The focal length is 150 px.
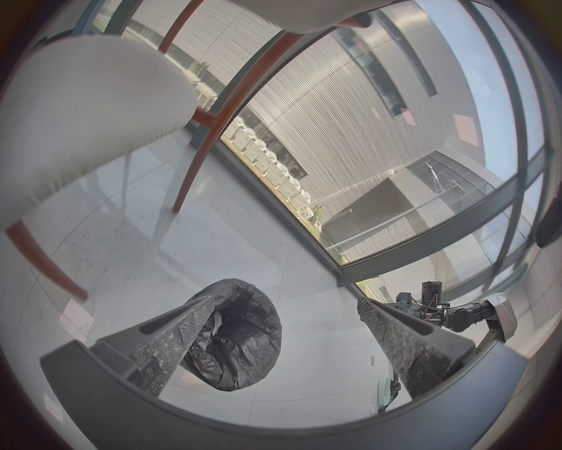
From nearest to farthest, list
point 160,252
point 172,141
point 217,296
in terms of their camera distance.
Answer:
point 217,296
point 160,252
point 172,141

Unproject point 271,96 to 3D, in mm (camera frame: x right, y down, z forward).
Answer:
(-45, -623, 599)

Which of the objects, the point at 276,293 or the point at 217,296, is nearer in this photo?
the point at 217,296

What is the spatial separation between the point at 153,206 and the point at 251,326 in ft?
1.693

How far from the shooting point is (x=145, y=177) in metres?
0.451

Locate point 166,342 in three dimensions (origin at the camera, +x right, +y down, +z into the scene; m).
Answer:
(-0.050, 0.051, 0.047)

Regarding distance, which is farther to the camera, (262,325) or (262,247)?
(262,247)

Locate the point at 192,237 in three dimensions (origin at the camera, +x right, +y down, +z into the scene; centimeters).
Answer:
(-33.8, 4.4, 53.1)

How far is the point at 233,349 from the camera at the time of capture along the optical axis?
0.278 meters

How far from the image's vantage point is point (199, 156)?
32.1 cm

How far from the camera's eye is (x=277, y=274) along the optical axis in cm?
80.4

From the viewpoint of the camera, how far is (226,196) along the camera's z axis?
0.761 m

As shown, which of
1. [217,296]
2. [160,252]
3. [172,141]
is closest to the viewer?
[217,296]

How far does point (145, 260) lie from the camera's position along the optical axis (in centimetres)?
36.8

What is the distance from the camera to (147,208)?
42.7 cm

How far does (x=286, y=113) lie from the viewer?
64.6 centimetres

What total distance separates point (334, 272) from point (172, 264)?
3.821ft

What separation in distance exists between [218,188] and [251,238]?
0.310 meters

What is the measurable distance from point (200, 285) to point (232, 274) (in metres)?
0.148

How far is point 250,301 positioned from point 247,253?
0.392 metres

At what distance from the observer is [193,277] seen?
1.545 ft

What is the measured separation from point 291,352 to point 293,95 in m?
1.236

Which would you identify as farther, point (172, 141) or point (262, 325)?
point (172, 141)
